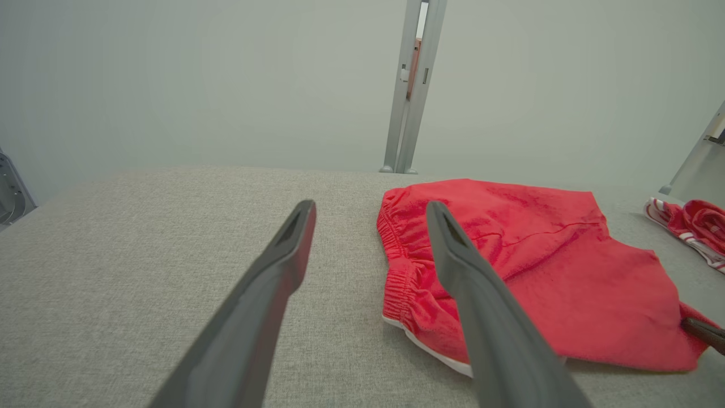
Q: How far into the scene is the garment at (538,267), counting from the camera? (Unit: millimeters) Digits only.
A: 246
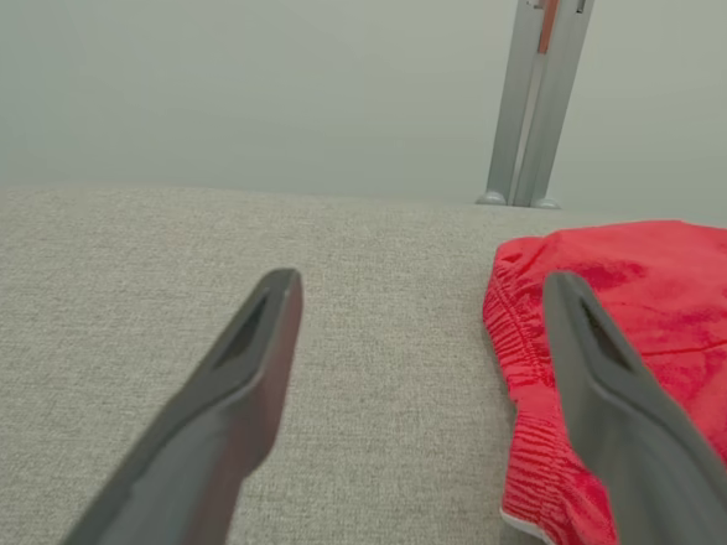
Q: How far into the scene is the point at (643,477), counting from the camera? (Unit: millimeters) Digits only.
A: 70
